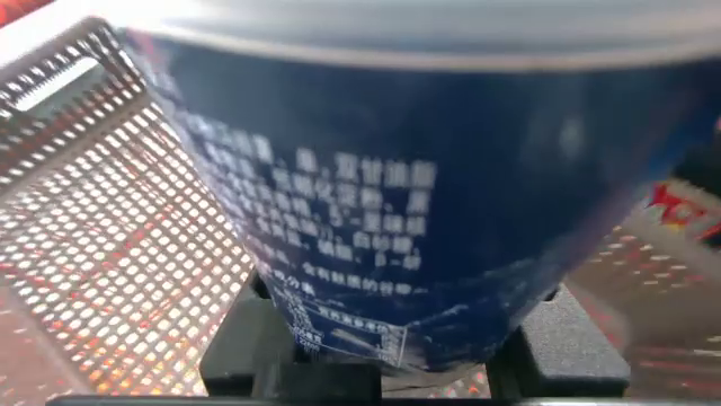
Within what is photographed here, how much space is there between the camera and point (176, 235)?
0.299 m

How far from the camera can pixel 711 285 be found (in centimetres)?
22.6

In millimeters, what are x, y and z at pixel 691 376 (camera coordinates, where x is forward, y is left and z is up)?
(234, -213, -108)

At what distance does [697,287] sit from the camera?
0.232m

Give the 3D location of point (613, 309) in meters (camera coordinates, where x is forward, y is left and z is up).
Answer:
(0.279, -0.195, -0.078)

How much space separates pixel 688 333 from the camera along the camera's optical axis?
0.244 metres

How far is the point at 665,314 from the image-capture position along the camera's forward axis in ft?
0.829

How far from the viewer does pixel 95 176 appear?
324 millimetres

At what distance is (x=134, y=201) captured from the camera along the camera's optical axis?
31.6cm

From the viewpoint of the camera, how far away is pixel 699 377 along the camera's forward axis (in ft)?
0.753

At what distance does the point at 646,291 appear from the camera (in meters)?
0.256
